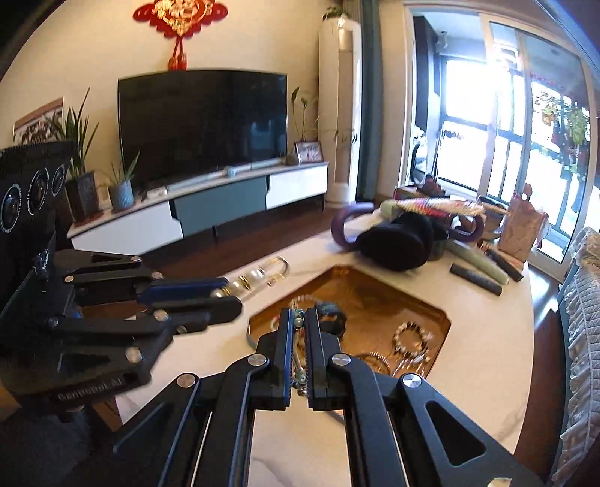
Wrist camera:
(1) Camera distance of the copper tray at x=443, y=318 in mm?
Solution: 327
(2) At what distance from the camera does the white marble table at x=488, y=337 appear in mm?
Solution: 288
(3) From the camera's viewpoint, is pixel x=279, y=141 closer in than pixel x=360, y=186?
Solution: yes
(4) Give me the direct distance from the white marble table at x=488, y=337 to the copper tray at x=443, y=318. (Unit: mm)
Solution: 107
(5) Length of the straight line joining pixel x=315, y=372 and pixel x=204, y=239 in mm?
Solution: 1483
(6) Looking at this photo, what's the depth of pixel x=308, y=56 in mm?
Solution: 1385
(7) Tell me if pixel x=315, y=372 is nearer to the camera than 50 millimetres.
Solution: no
